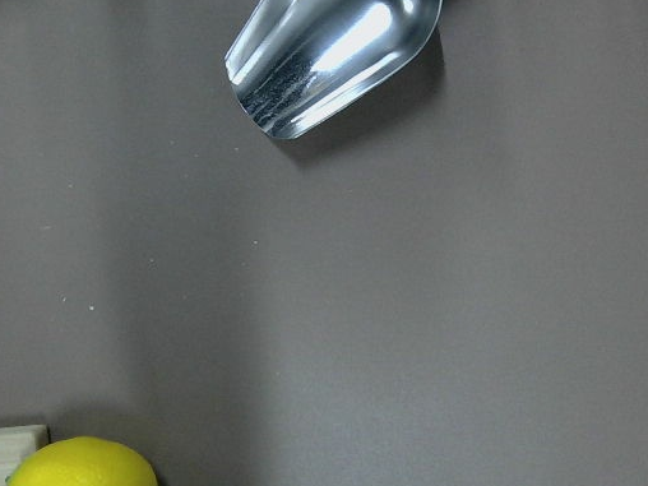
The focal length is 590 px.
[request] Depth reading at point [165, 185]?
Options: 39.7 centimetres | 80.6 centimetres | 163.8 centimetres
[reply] 39.7 centimetres
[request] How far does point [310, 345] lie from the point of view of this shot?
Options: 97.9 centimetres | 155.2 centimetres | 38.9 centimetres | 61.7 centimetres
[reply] 38.9 centimetres
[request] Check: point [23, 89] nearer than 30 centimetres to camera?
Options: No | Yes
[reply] No
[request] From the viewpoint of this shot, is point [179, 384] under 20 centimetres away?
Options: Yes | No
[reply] No
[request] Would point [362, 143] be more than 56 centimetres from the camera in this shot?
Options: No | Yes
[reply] No
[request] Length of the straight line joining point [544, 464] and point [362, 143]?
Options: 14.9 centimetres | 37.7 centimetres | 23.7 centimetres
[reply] 23.7 centimetres
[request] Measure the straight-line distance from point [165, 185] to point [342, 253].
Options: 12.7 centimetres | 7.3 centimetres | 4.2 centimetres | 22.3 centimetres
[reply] 12.7 centimetres
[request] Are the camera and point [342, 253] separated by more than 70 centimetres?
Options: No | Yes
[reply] No
